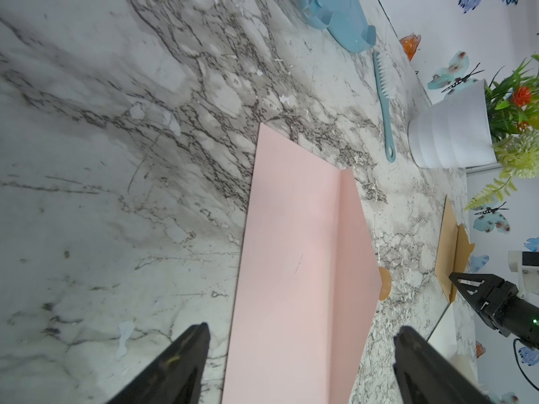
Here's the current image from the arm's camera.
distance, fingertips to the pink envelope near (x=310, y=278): 11.2 cm
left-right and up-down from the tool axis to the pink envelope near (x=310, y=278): right by 1.0 cm / down by 6.0 cm
